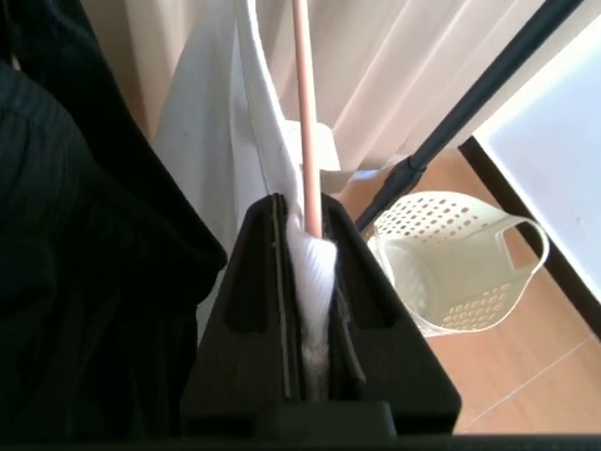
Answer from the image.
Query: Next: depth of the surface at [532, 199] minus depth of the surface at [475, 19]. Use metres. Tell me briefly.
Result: Around 0.69 m deeper.
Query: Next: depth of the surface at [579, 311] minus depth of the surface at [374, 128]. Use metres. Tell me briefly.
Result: Around 0.48 m deeper.
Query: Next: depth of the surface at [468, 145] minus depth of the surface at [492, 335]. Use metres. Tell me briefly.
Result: Around 0.25 m deeper.
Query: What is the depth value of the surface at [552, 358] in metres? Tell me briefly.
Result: The surface at [552, 358] sits about 1.32 m away.
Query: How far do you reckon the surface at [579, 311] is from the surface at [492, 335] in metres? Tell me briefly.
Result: 0.35 m or so.
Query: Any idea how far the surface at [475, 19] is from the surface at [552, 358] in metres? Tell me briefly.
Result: My estimate is 1.07 m.
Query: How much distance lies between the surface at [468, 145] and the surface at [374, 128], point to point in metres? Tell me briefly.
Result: Straight line: 0.78 m.
